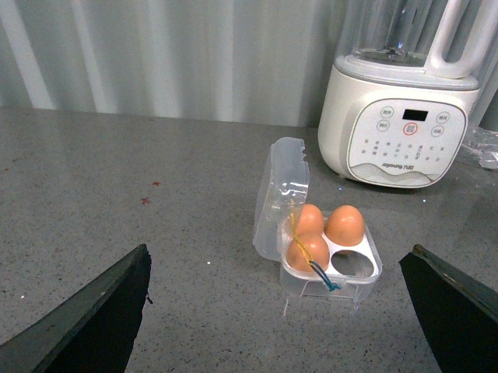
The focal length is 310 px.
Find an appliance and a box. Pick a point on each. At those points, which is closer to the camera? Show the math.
Appliance: pixel (401, 126), depth ≈ 41.8 cm
Box: pixel (353, 272), depth ≈ 31.6 cm
Comparison: 31.6 < 41.8
Answer: box
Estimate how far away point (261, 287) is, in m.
0.318
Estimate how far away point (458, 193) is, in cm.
50.8
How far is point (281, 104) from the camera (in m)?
0.690
